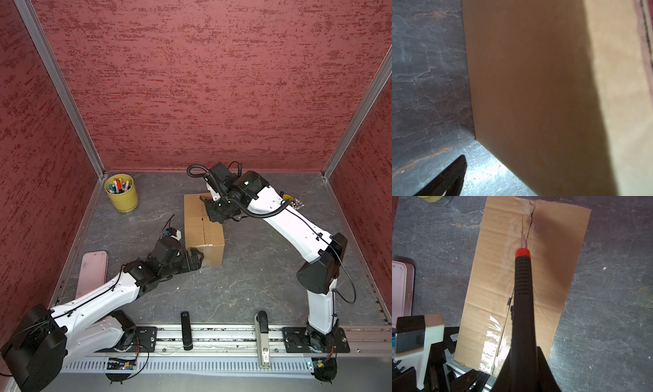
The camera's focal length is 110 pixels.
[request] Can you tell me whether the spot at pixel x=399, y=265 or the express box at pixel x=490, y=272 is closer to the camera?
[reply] That's the express box at pixel x=490, y=272.
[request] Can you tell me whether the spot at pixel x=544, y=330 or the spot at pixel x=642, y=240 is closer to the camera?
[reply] That's the spot at pixel x=544, y=330.
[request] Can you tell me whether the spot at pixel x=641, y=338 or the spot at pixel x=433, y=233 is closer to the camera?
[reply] That's the spot at pixel x=641, y=338.
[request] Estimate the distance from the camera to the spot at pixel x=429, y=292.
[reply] Estimated at 14.4in.
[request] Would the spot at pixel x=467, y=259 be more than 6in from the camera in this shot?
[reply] yes
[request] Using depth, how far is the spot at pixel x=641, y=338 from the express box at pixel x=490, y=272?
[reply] About 15.1in apart.
